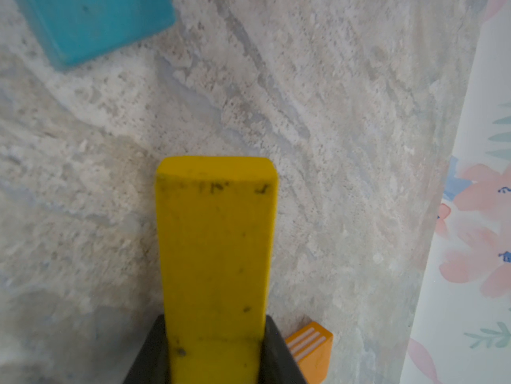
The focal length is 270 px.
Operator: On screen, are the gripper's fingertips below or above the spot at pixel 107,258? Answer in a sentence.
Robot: The gripper's fingertips appear below the spot at pixel 107,258 in the photo.
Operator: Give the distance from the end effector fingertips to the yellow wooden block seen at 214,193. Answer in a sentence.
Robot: The yellow wooden block seen at 214,193 is located 0.057 meters from the end effector's fingertips.
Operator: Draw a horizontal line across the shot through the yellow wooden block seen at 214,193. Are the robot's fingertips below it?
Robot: Yes.
